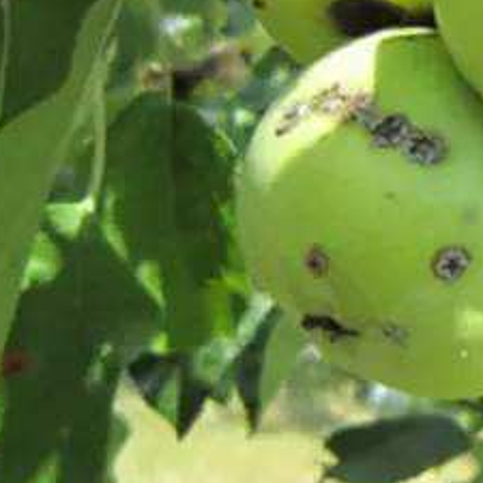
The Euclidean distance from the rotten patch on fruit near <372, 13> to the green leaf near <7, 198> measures 2 in.
